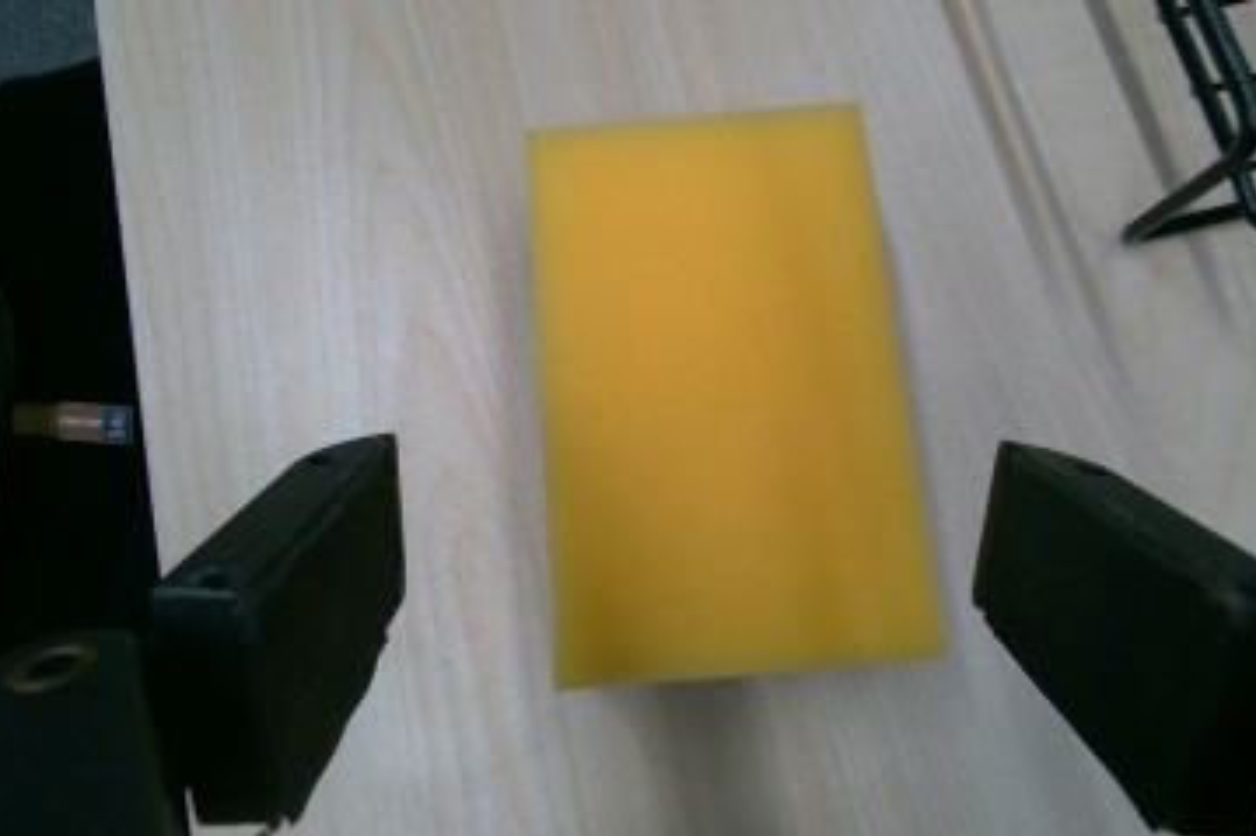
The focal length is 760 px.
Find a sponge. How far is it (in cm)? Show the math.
Position in the image: (732, 397)
Opposite edges: (704, 120), (751, 674)
Size in pixels = √((751 − 704)² + (674 − 120)²) = 556 px
Physical size ≈ 10.7 cm
Distance from the camera = focal length × physical size / size in pixels = 760 × 10.7 / 556 = 14.6 cm
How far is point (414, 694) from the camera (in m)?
0.166
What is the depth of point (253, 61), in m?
0.199
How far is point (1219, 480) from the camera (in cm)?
16.8
